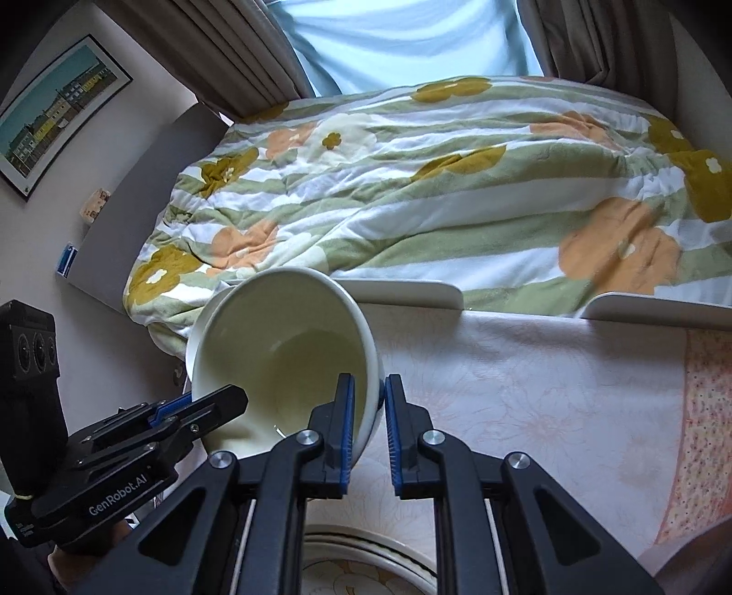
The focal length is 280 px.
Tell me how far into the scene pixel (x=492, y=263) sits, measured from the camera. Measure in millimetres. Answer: Approx. 415 millimetres
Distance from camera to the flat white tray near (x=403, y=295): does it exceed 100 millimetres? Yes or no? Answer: Yes
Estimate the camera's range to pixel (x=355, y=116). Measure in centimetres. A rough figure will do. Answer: Approx. 73 centimetres
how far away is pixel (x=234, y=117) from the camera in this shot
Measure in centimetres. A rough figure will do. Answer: Approx. 107 centimetres
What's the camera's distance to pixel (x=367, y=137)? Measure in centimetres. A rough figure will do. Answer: Approx. 70 centimetres
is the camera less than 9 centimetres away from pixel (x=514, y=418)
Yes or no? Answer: No
